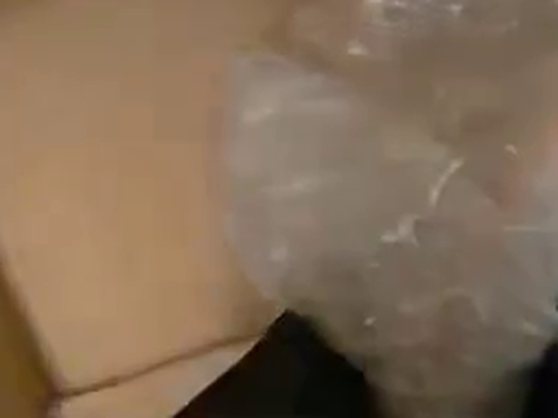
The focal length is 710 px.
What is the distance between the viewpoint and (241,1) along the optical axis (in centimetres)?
22.1

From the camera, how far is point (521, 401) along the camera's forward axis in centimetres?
7.4

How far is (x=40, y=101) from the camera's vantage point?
0.782 feet

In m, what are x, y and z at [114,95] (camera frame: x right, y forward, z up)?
(-0.052, 0.235, 0.037)

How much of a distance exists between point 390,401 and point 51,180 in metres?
0.193

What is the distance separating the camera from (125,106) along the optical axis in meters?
0.235

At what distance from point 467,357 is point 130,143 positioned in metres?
0.182

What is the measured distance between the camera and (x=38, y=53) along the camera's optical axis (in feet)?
0.768

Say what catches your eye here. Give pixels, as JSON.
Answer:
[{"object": "bubble wrap", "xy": [447, 331]}]

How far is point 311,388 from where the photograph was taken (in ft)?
0.206

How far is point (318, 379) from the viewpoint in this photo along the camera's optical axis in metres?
0.064

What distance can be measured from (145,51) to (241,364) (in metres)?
0.179

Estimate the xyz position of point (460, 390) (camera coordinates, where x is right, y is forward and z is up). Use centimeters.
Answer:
(1.9, 7.4, -1.9)

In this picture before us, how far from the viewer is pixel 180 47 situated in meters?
0.228
